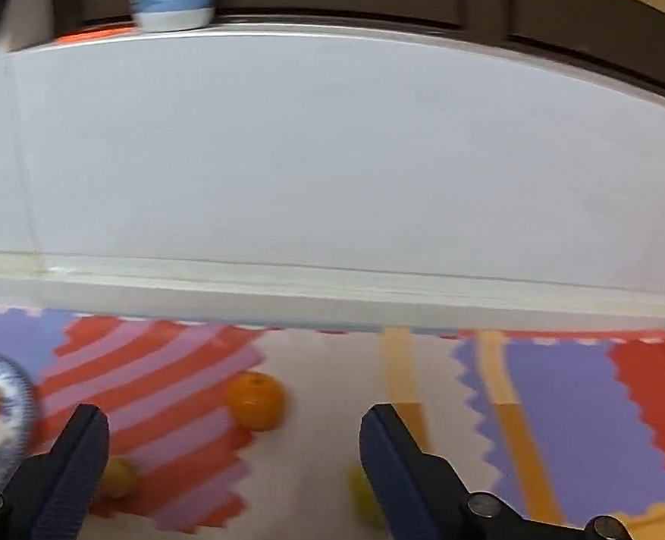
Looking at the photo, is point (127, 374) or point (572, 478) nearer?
point (572, 478)

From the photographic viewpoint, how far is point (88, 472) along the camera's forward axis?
89mm

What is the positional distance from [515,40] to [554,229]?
0.549 ft

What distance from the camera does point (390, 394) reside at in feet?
1.15

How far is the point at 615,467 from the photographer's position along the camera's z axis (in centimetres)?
29.3

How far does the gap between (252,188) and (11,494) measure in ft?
1.00

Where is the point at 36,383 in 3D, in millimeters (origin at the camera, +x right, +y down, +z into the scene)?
(-228, 90, 305)

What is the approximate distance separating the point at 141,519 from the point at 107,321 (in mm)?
198

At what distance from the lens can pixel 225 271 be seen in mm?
383

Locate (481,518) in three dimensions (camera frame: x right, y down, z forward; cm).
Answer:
(2.9, 4.4, 7.4)

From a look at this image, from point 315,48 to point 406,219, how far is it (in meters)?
0.15

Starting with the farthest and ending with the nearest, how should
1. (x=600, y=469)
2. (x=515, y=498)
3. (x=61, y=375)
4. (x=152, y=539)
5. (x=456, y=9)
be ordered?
(x=456, y=9), (x=61, y=375), (x=600, y=469), (x=515, y=498), (x=152, y=539)

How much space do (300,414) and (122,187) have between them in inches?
8.82

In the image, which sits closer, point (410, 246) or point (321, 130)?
point (321, 130)

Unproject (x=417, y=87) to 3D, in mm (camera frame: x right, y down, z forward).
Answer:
(66, -130, 317)

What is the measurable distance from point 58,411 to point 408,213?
30.7cm

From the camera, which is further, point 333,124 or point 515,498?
point 333,124

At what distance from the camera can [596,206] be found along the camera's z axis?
1.209ft

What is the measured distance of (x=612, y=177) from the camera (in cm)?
35.5

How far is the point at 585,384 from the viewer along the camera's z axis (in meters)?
0.37

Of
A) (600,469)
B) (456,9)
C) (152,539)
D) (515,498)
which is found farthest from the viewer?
(456,9)

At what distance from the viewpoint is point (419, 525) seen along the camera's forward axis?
80 millimetres

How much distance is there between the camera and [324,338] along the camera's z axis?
1.263 ft
